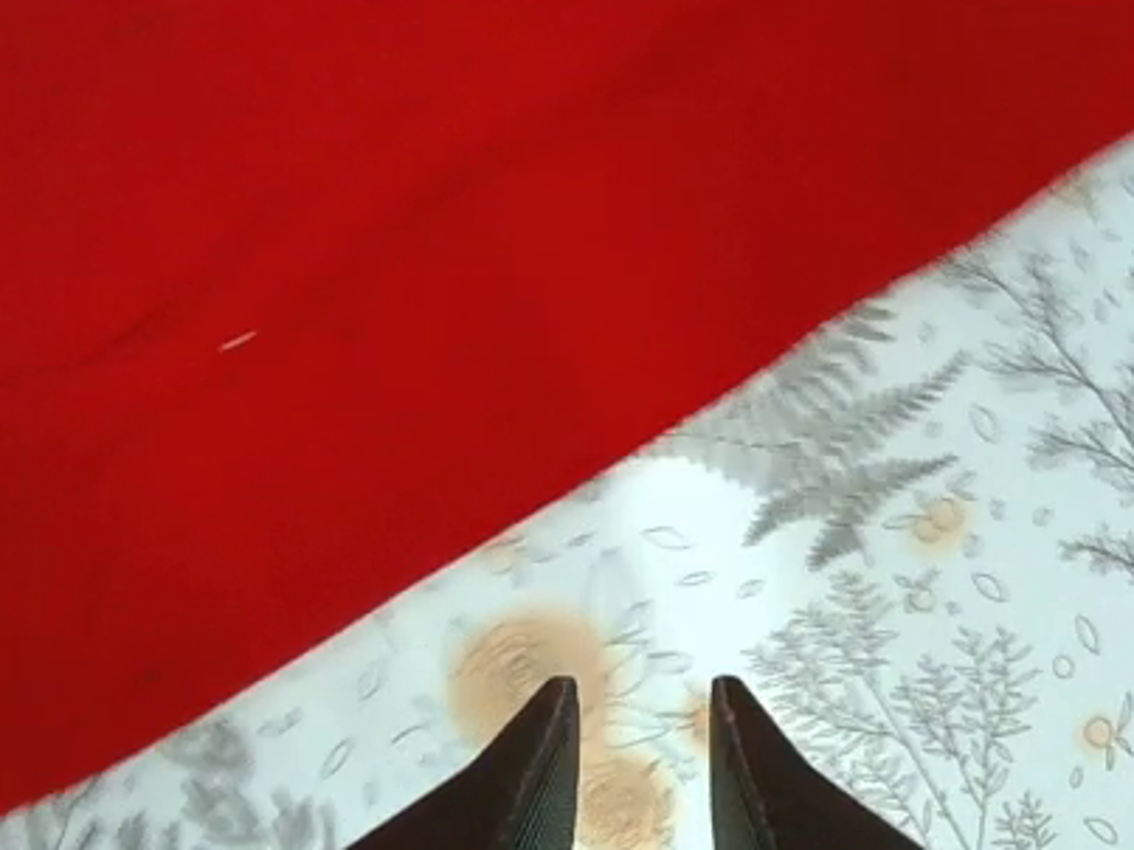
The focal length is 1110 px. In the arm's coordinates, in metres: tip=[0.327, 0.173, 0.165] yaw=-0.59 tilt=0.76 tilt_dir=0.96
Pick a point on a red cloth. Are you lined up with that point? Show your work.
Red cloth: at (527, 150)
Spot straight below the gripper: (636, 565)
Offset right in the image ≈ -0.028 m
Offset up in the image ≈ 0.108 m
Image right, in the arm's axes = (cos(yaw), sin(yaw)) = (cos(-0.59), sin(-0.59)) = (0.831, -0.556)
Image up, in the arm's axes = (-sin(yaw), cos(yaw)) = (0.556, 0.831)
Move = offset right * image right + offset up * image up = -0.028 * (0.831, -0.556) + 0.108 * (0.556, 0.831) = (0.037, 0.105) m
Goal = tip + move = (0.327, 0.173) + (0.037, 0.105) = (0.364, 0.278) m
Distance to move = sqrt(0.037^2 + 0.105^2) = 0.111 m
Lined up (within 0.02 m)? 0.111 >= 0.02, so no
